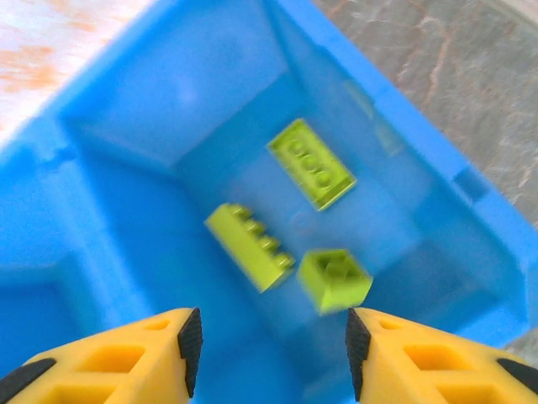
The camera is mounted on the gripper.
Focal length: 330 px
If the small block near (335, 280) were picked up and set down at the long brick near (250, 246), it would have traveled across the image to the left.
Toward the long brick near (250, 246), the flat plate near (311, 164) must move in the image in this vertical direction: down.
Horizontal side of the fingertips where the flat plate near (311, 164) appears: right
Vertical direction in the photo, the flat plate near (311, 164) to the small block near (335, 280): down.
